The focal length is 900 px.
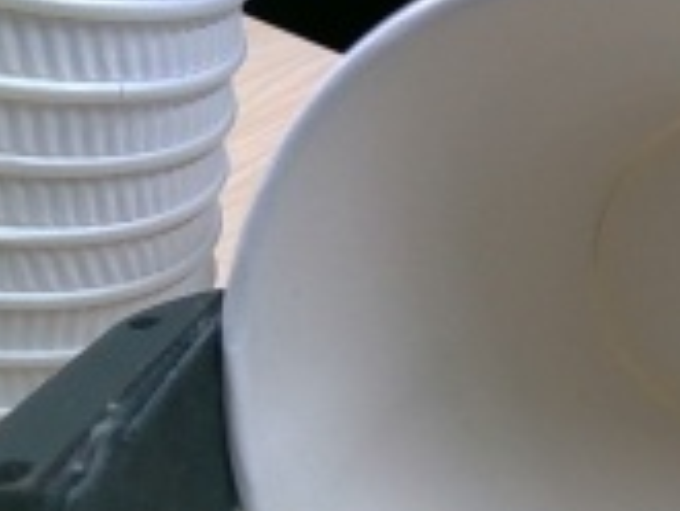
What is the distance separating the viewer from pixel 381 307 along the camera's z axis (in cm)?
9.1

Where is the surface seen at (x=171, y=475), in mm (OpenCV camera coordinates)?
(-13, 18, 78)

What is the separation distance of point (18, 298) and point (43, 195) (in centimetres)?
2.2

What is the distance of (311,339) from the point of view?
0.088 meters

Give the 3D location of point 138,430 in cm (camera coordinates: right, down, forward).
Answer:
(-1.5, 1.4, 7.3)

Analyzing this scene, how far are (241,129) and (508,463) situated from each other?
16.15 inches

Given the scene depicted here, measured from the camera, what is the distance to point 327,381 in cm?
9.0

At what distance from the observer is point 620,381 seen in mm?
107

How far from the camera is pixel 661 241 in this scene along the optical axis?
9.9 cm

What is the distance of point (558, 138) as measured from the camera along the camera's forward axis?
3.47 inches

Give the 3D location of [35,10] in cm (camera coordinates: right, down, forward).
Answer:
(-4.8, -4.0, 16.0)

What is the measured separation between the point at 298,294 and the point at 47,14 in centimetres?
9.7

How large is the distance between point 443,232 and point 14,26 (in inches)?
3.98

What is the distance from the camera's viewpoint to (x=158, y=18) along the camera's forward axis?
0.168 meters

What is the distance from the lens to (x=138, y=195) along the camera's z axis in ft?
0.612

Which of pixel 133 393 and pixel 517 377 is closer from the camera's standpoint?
pixel 133 393

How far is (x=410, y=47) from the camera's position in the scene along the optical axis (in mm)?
72

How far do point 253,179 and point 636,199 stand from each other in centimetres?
36.1
